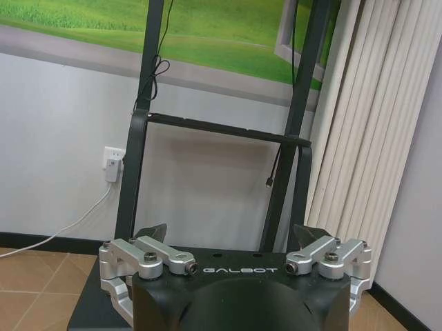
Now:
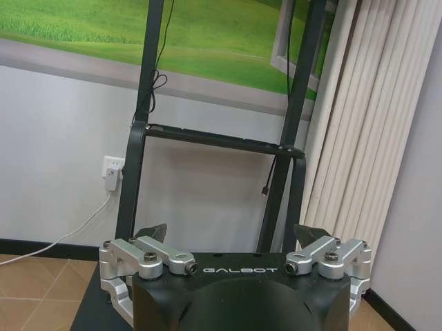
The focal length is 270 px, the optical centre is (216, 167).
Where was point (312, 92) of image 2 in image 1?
[317, 82]
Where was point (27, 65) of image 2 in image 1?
[25, 52]
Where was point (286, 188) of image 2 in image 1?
[290, 181]
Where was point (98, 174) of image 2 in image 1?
[98, 165]
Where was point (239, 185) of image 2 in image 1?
[243, 177]
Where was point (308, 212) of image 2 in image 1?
[313, 204]
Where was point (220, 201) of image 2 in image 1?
[223, 194]
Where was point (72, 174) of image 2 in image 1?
[72, 165]
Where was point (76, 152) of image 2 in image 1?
[75, 143]
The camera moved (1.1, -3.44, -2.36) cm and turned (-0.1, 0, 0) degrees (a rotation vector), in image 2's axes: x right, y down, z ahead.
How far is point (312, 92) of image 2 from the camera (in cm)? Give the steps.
Same point in image 1: (317, 82)
Lens distortion: small
Corrected for the turn = (317, 82) rotated by (0.1, 0, 0) degrees = (317, 81)
Disparity in y = 81 - 92 = -11 px
Pixels from centre = 81 - 167 = -86 px
Depth = (focal length × move down - pixels from centre × move ahead) / disparity = (270 × (-3.44) - (-86) × (-2.36)) / (-11) = (-928.8 - 202.96) / (-11) = -1131.76 / (-11) = 102.9 cm
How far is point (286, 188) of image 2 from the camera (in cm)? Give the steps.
Same point in image 1: (290, 181)
Lens distortion: small
Corrected for the turn = (290, 181) rotated by (0.1, 0, 0) degrees = (290, 181)
Disparity in y = 181 - 188 = -7 px, too small to triangulate
Estimated depth ≈ 109.4 cm
